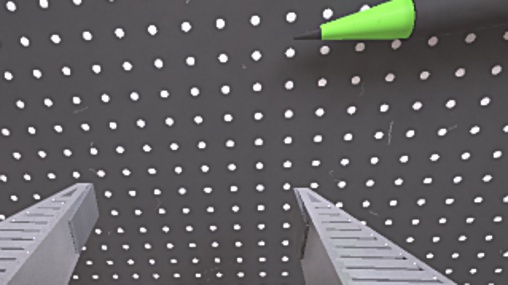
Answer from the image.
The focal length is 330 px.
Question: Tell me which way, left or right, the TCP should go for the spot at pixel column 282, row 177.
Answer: Relative to my fingers, the spot at pixel column 282, row 177 is on my right.

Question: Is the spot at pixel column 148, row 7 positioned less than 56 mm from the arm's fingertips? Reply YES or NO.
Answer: NO.

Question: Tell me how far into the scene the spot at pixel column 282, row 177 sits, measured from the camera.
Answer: The camera depth at the spot at pixel column 282, row 177 is 175 mm.

